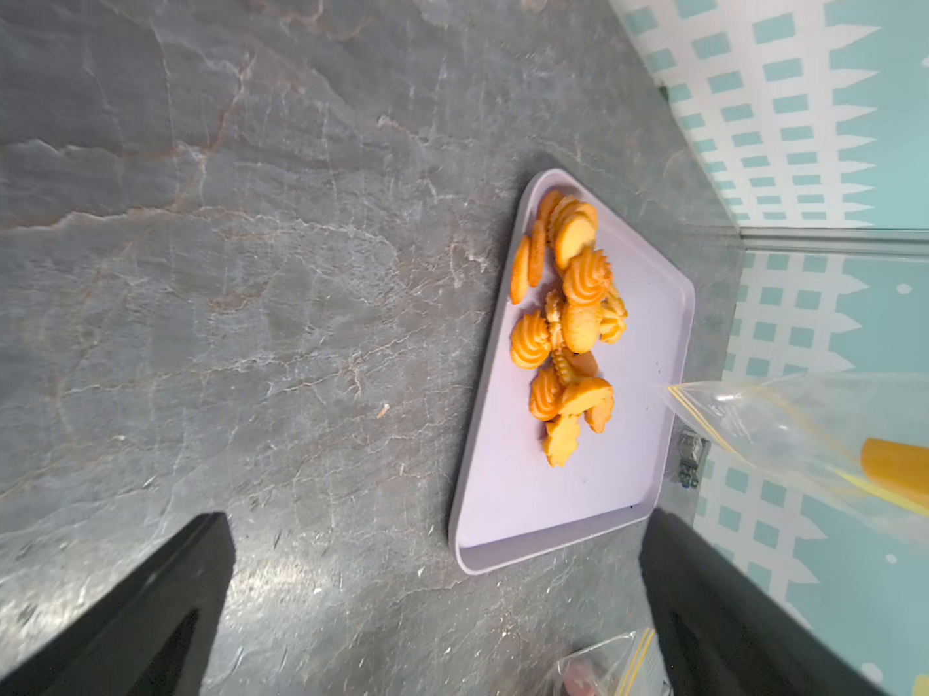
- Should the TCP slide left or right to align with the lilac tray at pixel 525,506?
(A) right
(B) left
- A
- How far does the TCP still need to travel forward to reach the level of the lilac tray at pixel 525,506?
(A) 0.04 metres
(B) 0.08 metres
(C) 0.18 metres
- C
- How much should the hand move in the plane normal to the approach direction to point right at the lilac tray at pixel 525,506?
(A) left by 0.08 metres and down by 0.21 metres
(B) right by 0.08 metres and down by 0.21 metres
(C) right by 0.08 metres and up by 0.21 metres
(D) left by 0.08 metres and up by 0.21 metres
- B
